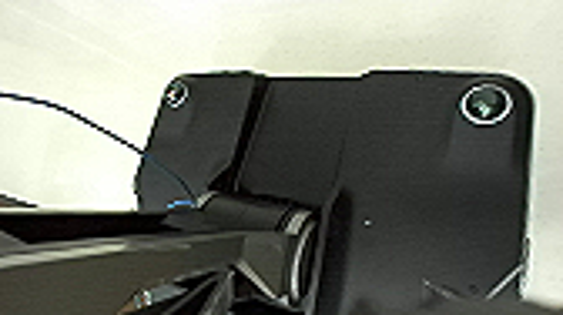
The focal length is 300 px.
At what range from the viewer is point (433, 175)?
40.1cm

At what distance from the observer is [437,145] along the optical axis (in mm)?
408

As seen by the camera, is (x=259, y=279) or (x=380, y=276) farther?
(x=380, y=276)

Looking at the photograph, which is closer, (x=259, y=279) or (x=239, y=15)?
(x=259, y=279)

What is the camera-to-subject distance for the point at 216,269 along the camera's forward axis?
28.1 cm

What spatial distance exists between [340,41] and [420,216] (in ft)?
1.840

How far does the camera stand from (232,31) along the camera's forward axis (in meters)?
0.953

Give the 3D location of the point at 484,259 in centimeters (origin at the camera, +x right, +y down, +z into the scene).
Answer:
(24.4, 12.4, 36.2)

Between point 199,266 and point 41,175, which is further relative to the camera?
point 41,175

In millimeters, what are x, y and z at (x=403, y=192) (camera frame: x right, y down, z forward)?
(165, 49, 408)

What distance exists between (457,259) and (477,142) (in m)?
0.151

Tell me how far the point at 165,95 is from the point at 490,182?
59.4 centimetres

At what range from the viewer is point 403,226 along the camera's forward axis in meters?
0.399

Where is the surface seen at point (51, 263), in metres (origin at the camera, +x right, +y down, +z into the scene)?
(-0.117, 0.054, 0.153)

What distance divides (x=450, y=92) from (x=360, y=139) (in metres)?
0.136

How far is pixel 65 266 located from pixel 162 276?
65 mm

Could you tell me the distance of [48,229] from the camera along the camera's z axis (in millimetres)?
238

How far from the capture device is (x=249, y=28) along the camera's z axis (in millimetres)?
930

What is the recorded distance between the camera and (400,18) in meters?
0.752

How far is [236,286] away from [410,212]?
9.48 inches

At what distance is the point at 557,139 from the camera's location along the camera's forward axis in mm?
575

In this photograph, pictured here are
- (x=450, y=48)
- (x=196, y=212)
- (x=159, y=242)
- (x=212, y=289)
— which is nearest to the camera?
(x=212, y=289)

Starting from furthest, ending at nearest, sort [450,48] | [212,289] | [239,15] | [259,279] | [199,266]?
1. [239,15]
2. [450,48]
3. [259,279]
4. [199,266]
5. [212,289]
